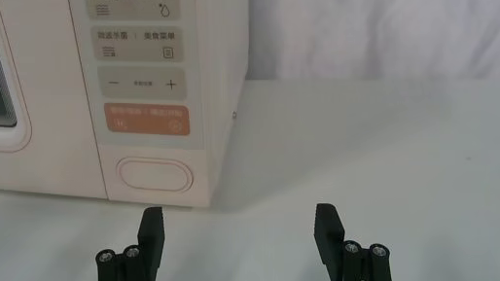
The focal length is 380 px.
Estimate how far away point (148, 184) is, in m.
0.282
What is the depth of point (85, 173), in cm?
28.8
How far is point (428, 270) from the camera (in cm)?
24.7
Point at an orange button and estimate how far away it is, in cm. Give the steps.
Location: (145, 119)
Edges: (106, 117), (189, 121)
Size in pixels = √((189 - 106)² + (121 - 117)²) = 83 px
True size ≈ 5.8 cm
Depth = focal length × true size / size in pixels = 380 × 5.8 / 83 = 26.6 cm
